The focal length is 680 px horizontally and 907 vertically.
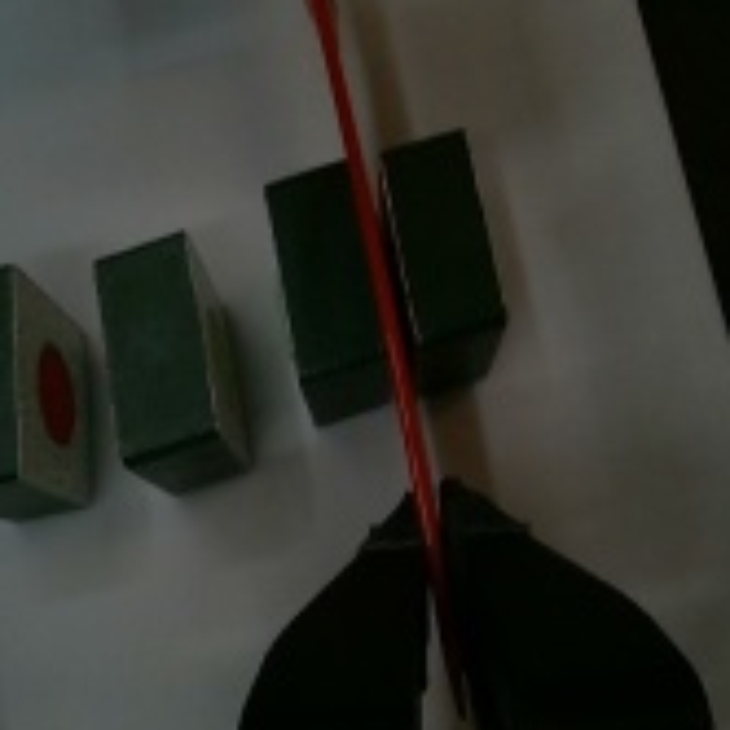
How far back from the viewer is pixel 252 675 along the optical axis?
153mm

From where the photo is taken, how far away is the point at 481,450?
161 mm

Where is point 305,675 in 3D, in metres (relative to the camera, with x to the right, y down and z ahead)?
(-0.007, 0.027, 0.078)

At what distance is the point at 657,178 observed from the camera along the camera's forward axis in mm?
172

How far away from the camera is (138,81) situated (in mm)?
184

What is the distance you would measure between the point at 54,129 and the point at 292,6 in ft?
0.218

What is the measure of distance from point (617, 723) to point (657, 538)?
0.314 ft

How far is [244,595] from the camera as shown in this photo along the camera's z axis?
157 mm

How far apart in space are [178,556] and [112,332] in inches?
1.77

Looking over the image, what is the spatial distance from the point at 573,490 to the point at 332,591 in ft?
0.268

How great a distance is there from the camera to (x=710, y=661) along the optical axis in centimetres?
14.8

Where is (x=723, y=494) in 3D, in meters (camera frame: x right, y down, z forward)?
(0.086, 0.023, 0.155)

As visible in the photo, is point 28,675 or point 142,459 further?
point 28,675

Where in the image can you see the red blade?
(340, 107)

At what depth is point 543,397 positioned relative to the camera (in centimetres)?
16.2

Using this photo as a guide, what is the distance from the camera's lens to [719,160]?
17.3 centimetres

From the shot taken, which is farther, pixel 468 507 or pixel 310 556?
pixel 310 556

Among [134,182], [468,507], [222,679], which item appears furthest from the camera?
[134,182]
